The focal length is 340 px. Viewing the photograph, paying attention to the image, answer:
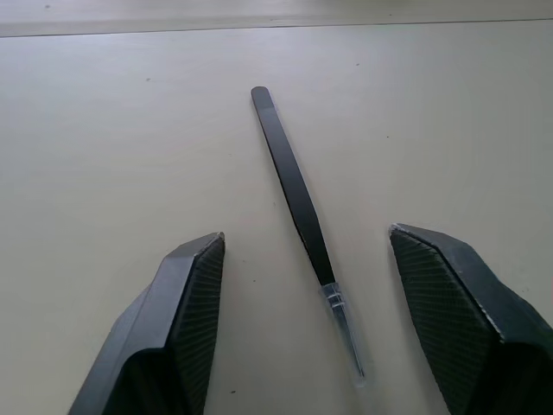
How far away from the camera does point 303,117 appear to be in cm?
13.3

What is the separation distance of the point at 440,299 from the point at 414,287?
0.014 metres

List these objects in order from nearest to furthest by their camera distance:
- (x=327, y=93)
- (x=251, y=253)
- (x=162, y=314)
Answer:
1. (x=162, y=314)
2. (x=251, y=253)
3. (x=327, y=93)

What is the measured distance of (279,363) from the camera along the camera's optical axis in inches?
3.41

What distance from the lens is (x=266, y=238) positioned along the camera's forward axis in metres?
0.106

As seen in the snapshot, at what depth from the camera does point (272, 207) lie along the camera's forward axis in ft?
0.368

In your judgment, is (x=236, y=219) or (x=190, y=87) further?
(x=190, y=87)

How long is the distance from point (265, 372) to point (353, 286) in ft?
0.110

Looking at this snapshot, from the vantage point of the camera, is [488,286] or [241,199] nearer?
[488,286]

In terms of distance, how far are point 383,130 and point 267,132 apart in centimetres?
4.4

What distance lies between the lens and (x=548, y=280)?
98 mm

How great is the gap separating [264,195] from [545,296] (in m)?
0.088

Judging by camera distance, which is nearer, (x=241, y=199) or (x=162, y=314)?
(x=162, y=314)

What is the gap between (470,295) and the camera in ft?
0.207

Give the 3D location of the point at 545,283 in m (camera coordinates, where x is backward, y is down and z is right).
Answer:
(-0.098, 0.022, 0.079)

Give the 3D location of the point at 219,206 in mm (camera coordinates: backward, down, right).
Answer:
(-112, 0, -18)

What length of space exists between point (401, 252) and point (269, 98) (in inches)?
3.07

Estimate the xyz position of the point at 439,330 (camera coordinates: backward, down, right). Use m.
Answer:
(-0.073, 0.027, 0.035)

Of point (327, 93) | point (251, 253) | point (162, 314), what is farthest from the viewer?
point (327, 93)

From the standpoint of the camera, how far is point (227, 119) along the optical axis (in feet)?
0.434

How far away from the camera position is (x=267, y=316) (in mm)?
93

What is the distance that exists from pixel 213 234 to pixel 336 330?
0.044 m

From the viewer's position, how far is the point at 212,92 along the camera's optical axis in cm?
14.0
